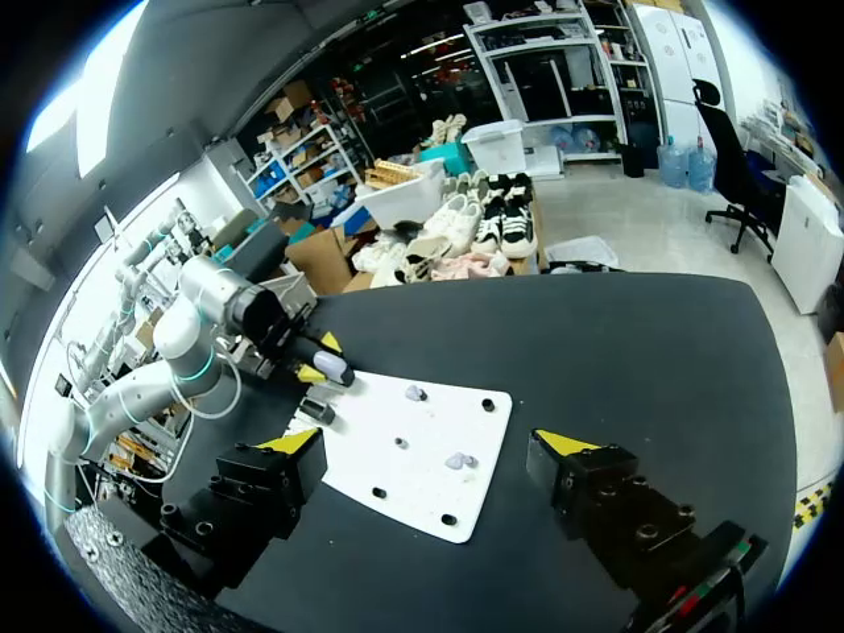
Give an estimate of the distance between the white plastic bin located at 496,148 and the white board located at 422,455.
Roughly 133.5 cm.

